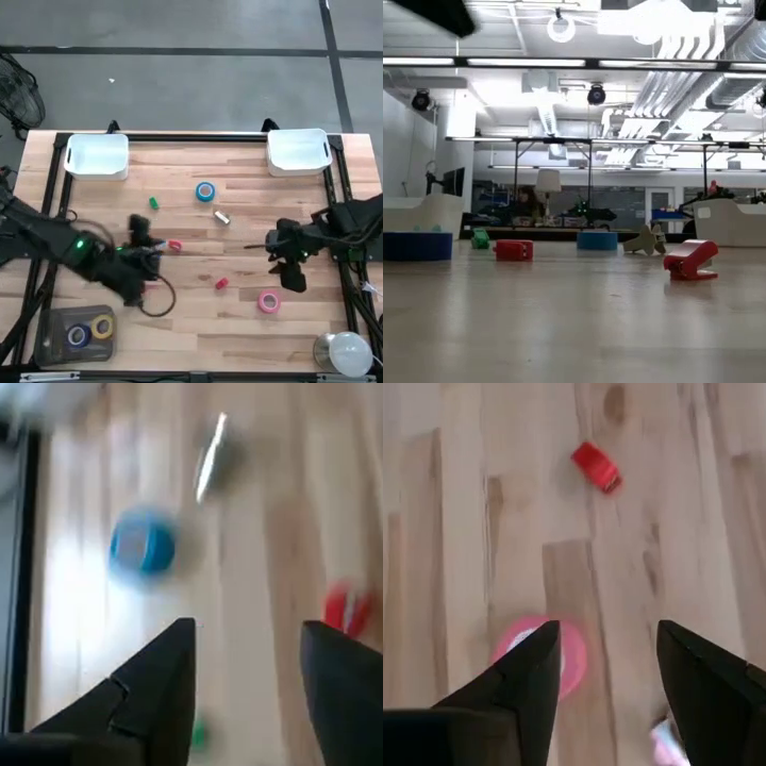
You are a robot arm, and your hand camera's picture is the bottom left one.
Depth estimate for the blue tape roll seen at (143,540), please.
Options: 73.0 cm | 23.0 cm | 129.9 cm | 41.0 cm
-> 41.0 cm
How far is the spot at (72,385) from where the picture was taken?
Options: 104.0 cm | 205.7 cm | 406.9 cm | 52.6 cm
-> 52.6 cm
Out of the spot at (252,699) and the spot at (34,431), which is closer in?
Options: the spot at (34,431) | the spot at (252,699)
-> the spot at (252,699)
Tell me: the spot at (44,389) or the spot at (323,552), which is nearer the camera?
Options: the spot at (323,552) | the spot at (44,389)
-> the spot at (323,552)
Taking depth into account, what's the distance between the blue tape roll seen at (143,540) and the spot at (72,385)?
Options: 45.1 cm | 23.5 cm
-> 23.5 cm
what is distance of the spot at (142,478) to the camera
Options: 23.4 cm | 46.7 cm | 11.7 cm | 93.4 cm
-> 46.7 cm
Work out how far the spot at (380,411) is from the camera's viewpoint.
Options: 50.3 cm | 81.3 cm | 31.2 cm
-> 31.2 cm
